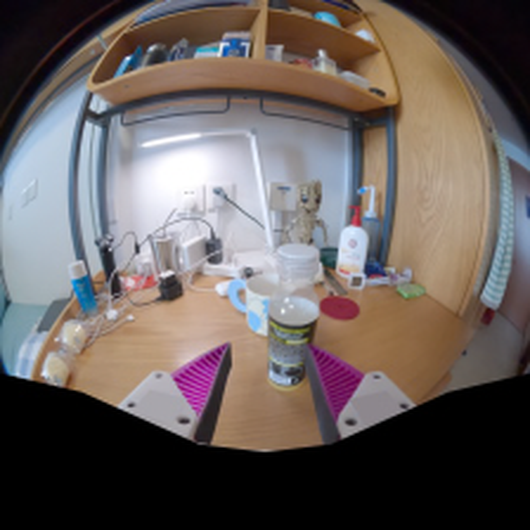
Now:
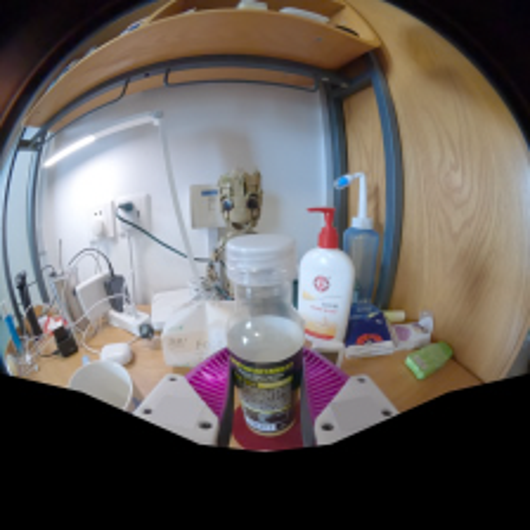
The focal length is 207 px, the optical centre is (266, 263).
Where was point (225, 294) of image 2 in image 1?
hidden
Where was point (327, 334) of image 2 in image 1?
[355, 270]
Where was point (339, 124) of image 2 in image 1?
[359, 146]
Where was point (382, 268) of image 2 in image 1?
[381, 241]
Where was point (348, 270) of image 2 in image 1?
[366, 238]
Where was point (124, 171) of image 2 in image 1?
[214, 164]
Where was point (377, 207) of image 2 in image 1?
[379, 205]
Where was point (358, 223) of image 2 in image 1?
[368, 214]
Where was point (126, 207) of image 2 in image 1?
[217, 190]
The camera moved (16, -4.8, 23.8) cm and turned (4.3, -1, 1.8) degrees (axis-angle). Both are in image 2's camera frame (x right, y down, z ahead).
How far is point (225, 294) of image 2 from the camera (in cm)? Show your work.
Same point in image 1: hidden, so can't triangulate
Estimated depth ≈ 38.1 cm
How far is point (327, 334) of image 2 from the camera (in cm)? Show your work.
Same point in image 1: (355, 270)
Lens distortion: too large to triangulate
Estimated depth ≈ 27.5 cm
